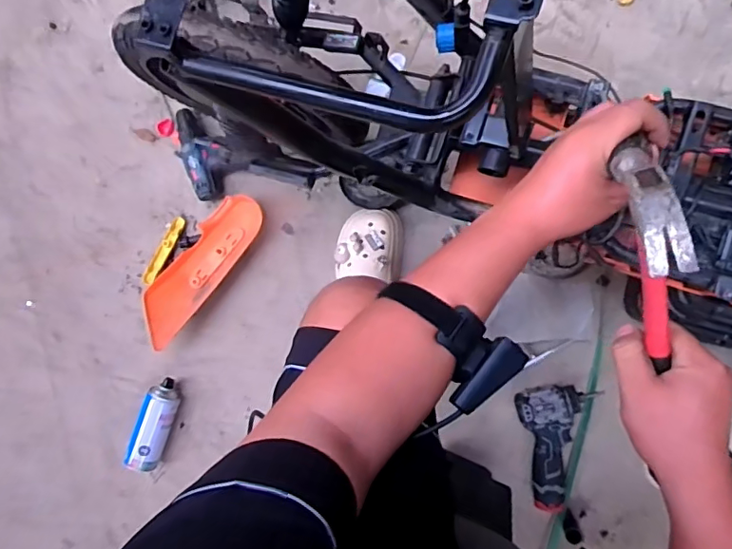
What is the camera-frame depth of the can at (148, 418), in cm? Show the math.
Edges: (170, 377), (138, 471)
True size across the line of sight ≈ 19.3 cm
Size in the image = sqrt((170 - 138)^2 + (471 - 377)^2) = 99 px
Focal length ≈ 530 px
Depth = focal length * true size / size in the image = 530 * 19.3 / 99 = 103.3 cm
